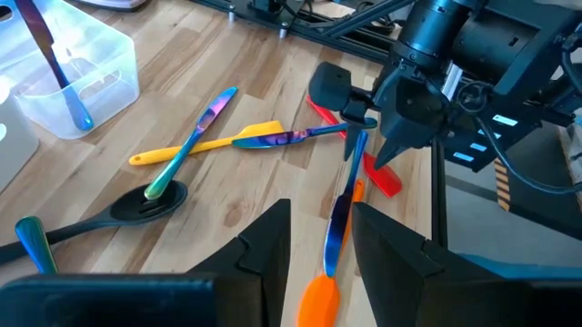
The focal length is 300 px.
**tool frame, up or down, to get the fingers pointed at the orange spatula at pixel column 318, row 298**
Down

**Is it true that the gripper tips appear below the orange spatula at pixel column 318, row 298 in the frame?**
No

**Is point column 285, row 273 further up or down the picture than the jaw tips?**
Down

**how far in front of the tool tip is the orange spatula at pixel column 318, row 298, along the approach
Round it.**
About 0.15 meters

